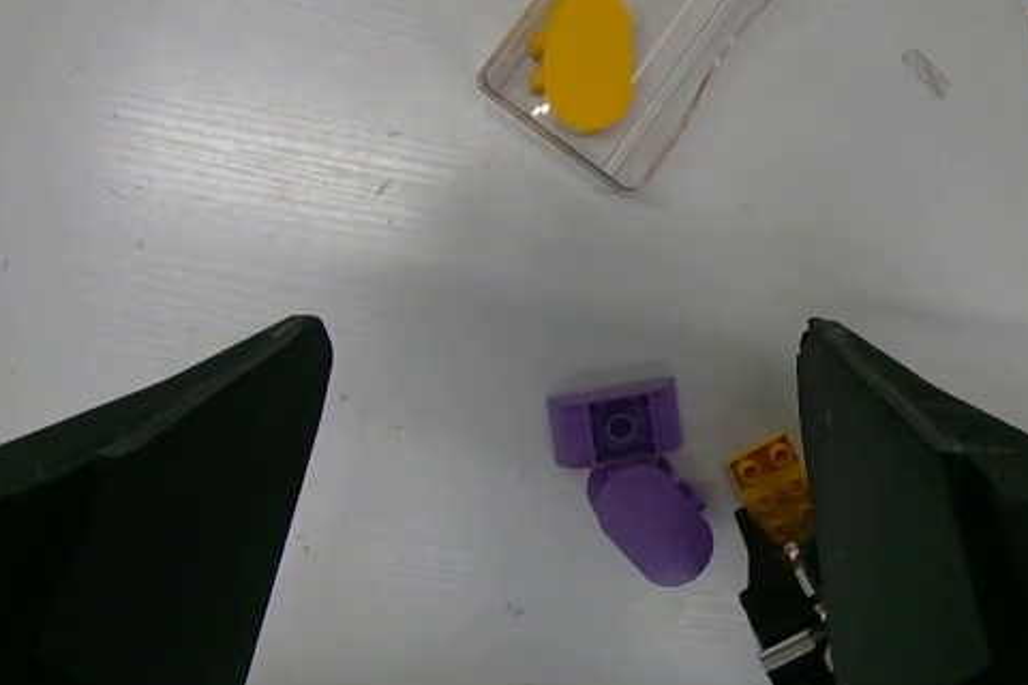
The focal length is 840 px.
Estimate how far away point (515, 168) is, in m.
0.399
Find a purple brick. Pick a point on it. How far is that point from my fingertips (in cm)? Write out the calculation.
Where the fingertips would meet: at (541, 339), depth ≈ 14.9 cm
Purple brick: at (630, 420), depth ≈ 39.0 cm
Forward = object depth - fingertip depth = 39.0 - 14.9 = 24.1 cm
Right of the fingertips ≈ 3.1 cm
Down from the fingertips ≈ 6.4 cm
Distance = √(forward² + right² + down²) = √(24.1² + 3.1² + 6.4²) = 25.1 cm
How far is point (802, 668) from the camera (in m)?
0.267
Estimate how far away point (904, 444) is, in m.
0.090
